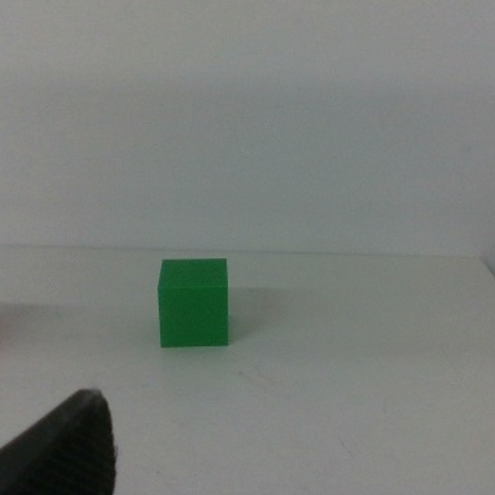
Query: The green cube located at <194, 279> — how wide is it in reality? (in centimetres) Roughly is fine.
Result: 5
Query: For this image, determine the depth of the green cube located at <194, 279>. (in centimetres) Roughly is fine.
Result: 49
